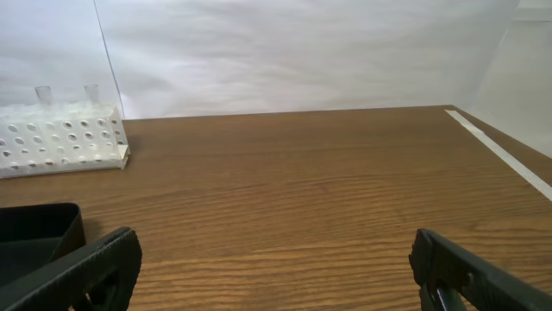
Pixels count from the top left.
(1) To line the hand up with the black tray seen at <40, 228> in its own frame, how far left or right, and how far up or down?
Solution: left by 268 millimetres / down by 146 millimetres
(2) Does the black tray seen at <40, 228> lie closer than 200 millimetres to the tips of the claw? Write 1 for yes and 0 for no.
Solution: 0
